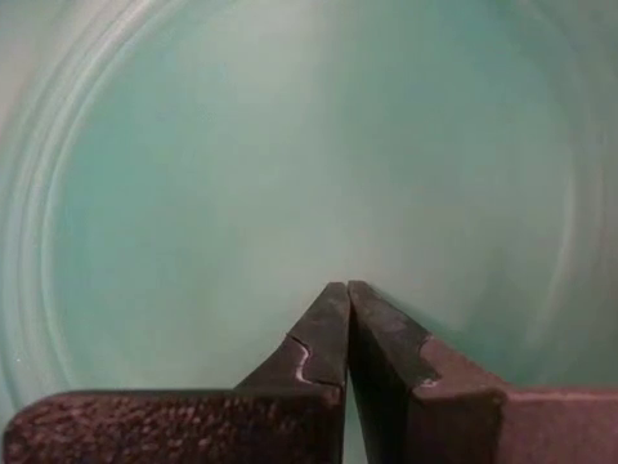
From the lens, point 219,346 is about 11.4 cm away.
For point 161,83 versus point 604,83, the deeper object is point 161,83.
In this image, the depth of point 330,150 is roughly 12.6 cm.
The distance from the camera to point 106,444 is 3.6 cm.
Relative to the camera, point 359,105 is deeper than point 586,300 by 2.5 cm.
